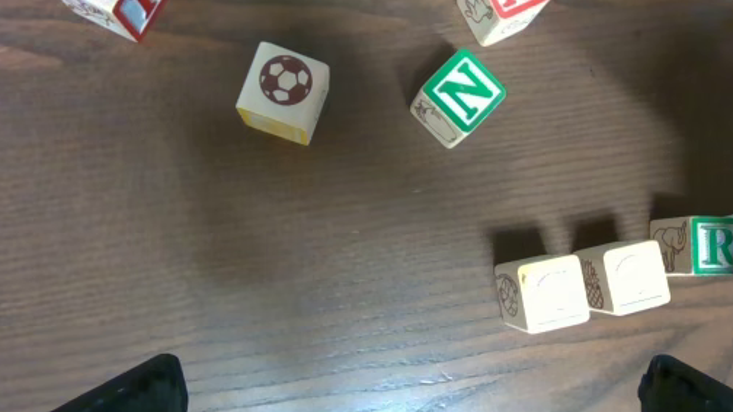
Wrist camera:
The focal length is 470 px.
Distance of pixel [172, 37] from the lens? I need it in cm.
That's 22.8 cm.
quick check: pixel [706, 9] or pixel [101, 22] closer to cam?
It's pixel [101, 22].
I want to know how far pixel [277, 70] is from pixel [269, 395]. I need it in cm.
~14.1 cm
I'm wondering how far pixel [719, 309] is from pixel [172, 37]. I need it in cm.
It comes to 31.0 cm.
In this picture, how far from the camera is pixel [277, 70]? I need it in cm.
Approximately 19.9 cm.
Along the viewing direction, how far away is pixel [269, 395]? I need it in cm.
Pixel [269, 395] sits about 21.4 cm away.
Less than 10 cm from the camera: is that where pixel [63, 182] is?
No
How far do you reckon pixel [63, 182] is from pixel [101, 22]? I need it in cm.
About 7.2 cm.
